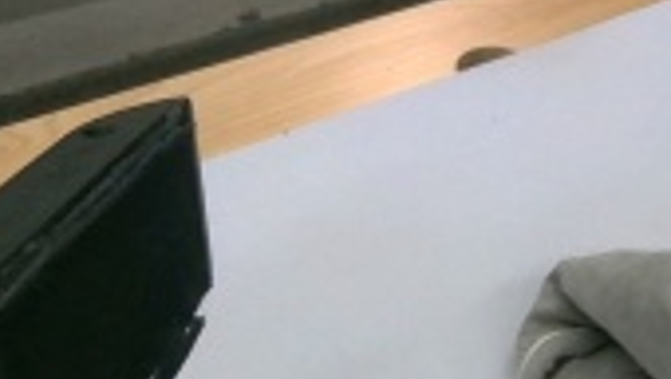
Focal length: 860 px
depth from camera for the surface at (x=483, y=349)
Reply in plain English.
Roughly 34.4 cm.
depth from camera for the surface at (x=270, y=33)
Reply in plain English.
Roughly 156.3 cm.
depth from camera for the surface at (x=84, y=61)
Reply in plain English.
Roughly 151.2 cm.
